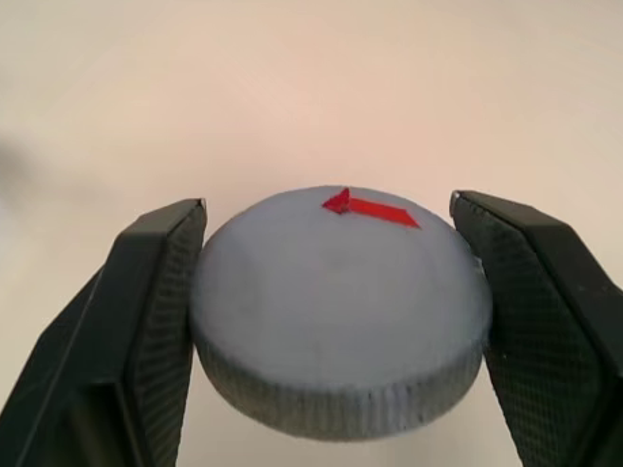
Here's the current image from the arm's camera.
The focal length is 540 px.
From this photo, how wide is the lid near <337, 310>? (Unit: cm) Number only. 4.4
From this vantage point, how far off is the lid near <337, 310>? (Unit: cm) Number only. 7.5
